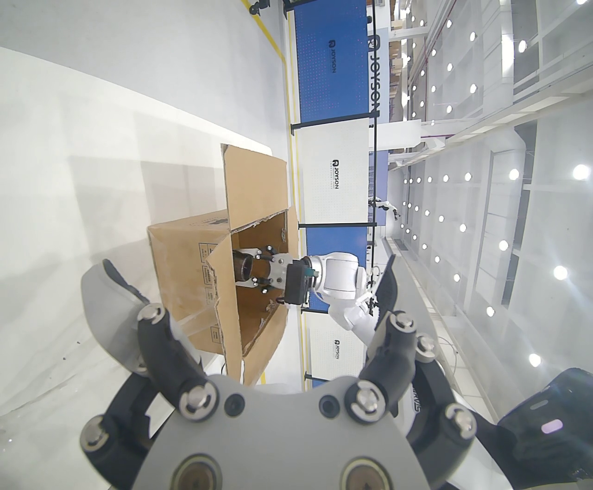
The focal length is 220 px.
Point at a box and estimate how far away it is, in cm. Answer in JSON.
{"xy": [237, 322], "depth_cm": 36.0}
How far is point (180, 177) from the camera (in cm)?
43.5
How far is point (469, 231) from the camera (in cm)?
515.7
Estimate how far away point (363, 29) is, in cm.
257.5
